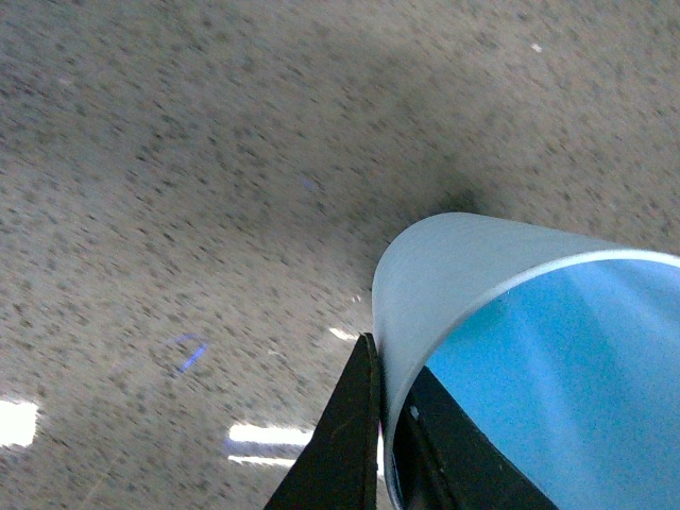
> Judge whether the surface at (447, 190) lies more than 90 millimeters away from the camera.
yes
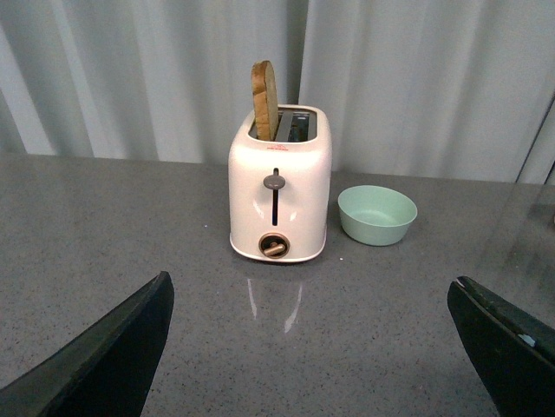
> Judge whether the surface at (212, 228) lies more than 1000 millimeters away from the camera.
no
